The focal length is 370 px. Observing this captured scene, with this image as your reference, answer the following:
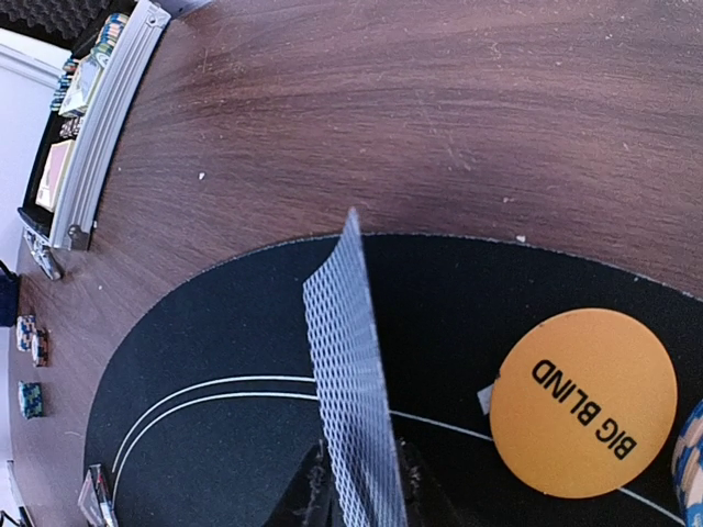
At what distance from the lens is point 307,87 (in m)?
0.142

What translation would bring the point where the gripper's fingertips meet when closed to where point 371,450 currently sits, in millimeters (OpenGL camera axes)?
(3, 0, -5)

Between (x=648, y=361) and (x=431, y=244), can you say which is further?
(x=431, y=244)

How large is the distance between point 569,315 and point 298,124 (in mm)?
118

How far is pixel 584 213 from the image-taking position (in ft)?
0.284

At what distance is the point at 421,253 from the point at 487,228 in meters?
0.020

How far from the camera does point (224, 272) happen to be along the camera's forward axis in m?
0.144

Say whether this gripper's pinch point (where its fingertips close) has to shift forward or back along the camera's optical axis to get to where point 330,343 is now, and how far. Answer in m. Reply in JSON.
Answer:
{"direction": "forward", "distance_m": 0.021}

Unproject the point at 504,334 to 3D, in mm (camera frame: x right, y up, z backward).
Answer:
(38, -19, -90)

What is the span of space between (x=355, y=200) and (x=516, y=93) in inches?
2.47

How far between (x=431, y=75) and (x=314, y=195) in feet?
0.194

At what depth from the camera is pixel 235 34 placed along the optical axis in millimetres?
180

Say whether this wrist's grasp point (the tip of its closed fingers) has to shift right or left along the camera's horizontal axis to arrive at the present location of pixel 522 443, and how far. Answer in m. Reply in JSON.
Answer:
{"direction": "right", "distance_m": 0.040}

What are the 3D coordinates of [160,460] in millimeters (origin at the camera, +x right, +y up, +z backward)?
(-99, -101, -152)

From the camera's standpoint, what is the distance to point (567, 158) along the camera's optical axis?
0.297ft

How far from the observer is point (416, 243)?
0.107 meters

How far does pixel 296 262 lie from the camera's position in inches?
4.99

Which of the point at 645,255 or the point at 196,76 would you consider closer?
the point at 645,255

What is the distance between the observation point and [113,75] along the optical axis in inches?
8.38

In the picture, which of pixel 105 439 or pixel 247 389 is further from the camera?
pixel 105 439

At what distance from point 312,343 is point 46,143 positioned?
419 millimetres

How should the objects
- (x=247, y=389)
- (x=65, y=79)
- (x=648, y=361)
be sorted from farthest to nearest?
(x=65, y=79) → (x=247, y=389) → (x=648, y=361)

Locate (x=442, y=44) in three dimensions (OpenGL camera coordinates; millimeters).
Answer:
(30, 77, -115)

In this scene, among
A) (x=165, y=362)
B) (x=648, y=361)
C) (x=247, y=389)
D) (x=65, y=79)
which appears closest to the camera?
(x=648, y=361)

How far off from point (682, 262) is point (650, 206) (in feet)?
0.057

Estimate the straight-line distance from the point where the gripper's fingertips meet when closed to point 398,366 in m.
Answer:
0.029

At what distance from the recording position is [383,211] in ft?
0.380
